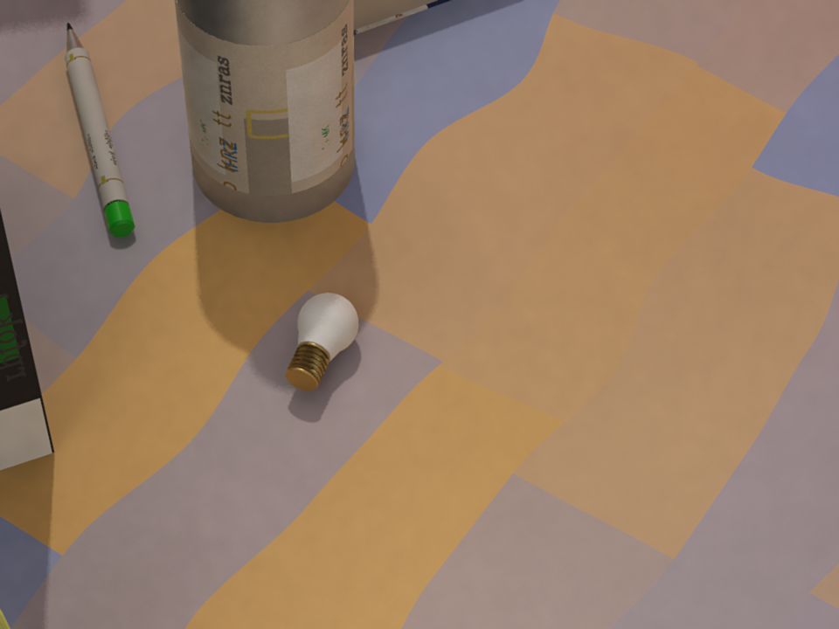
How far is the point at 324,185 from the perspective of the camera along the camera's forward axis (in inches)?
28.92

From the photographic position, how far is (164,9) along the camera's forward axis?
2.635 feet

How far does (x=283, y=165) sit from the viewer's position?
71.6 cm

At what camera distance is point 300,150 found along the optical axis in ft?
2.34

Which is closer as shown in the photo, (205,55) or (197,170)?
(205,55)

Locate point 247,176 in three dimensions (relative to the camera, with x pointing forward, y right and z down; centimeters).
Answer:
(72.1, -6.0, -4.8)

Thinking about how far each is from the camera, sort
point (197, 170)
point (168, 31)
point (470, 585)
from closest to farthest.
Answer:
point (470, 585) → point (197, 170) → point (168, 31)

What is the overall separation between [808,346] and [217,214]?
0.698 ft

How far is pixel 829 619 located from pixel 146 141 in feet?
0.99

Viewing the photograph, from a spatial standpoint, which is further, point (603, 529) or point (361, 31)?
point (361, 31)

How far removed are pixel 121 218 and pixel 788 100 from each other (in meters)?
0.25

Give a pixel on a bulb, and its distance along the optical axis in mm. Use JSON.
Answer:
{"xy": [321, 337], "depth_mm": 689}

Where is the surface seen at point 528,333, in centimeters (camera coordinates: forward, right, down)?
(71.2, 3.7, 0.6)

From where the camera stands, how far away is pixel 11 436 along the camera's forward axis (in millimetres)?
662

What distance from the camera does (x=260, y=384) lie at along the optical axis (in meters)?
0.70

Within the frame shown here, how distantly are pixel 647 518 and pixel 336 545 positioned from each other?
10.0 centimetres

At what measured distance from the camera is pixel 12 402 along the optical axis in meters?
0.65

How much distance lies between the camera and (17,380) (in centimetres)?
64.2
